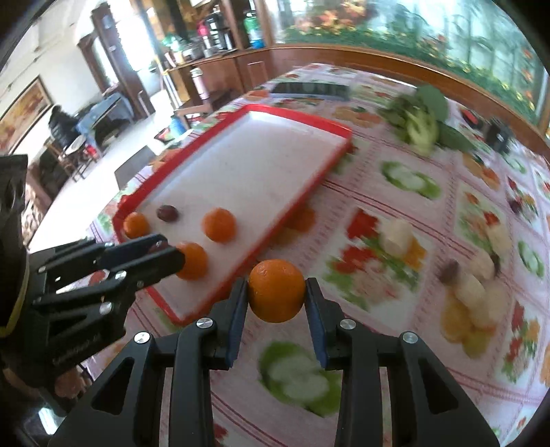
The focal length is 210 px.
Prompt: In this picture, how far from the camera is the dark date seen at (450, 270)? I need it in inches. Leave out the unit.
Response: 5.5

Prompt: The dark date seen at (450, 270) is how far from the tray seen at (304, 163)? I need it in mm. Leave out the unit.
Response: 206

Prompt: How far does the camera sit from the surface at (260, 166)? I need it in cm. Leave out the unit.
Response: 26.3

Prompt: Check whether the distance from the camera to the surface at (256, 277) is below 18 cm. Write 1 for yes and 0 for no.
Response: 1

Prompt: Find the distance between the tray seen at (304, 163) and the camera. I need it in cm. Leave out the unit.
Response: 25.4

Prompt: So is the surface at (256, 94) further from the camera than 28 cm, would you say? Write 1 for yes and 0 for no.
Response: 1

